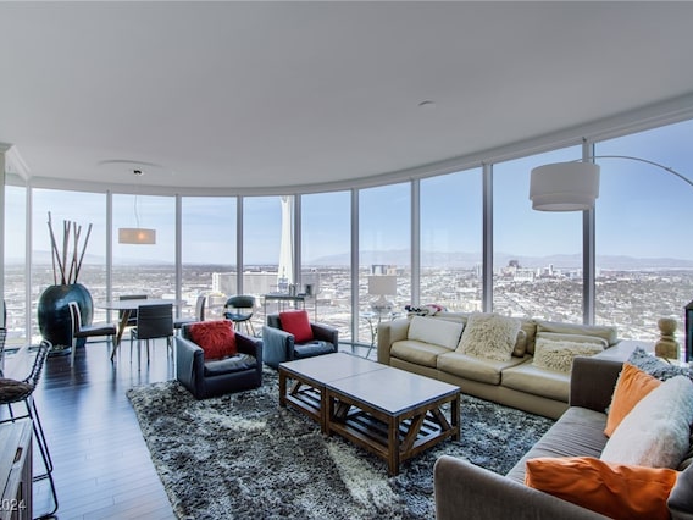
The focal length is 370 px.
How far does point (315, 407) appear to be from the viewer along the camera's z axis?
3309 mm

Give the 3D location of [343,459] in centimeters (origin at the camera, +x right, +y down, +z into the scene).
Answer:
(-2, 142, 262)

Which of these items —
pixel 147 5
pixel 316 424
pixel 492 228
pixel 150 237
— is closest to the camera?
pixel 147 5

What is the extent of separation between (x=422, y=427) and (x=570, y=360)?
1538mm

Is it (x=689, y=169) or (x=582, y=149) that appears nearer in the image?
(x=689, y=169)

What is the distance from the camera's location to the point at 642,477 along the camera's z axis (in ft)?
3.81

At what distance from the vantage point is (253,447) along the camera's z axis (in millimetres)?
2784

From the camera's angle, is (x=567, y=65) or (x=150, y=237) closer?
(x=567, y=65)

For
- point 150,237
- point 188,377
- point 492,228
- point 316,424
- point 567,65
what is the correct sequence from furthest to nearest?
point 150,237 > point 492,228 > point 188,377 > point 316,424 > point 567,65

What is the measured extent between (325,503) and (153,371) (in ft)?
11.4

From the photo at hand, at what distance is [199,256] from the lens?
7.03m

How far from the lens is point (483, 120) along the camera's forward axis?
3657 mm

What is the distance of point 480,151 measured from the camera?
15.4ft

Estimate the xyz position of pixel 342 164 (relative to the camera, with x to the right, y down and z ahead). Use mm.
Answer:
(-60, -1393, 5340)

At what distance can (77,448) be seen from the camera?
9.15 feet

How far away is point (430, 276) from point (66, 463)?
4499mm

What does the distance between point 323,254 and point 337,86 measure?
3996 millimetres

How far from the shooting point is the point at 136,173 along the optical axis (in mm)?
5719

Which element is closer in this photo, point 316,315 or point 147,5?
point 147,5

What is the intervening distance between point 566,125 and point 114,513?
4.89 m

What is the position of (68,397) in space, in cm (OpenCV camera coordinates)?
(-287, 142, 380)

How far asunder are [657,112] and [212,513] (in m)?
4.66

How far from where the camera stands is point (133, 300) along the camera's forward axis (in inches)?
230
